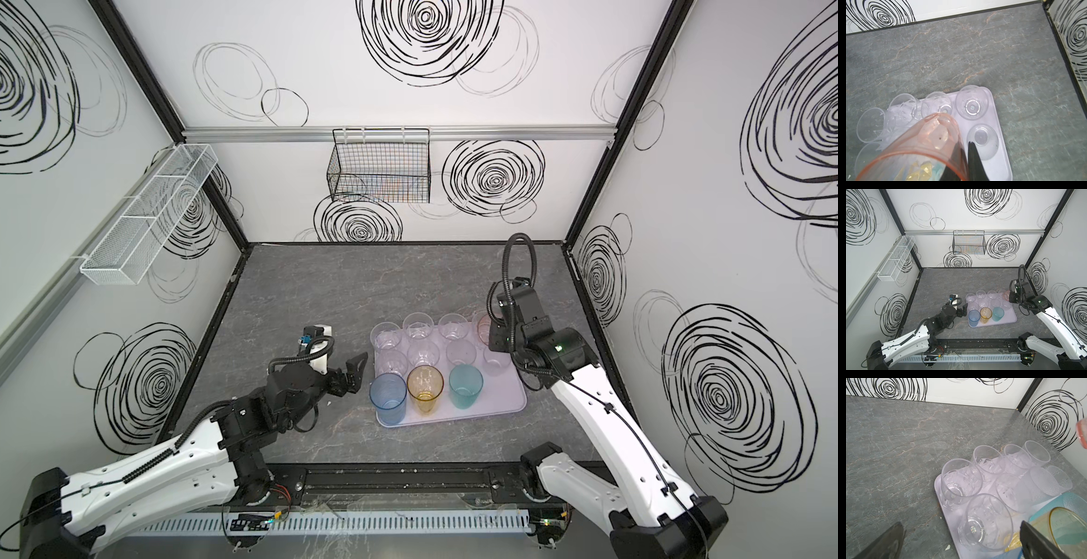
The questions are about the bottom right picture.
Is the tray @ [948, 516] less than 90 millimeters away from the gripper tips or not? No.
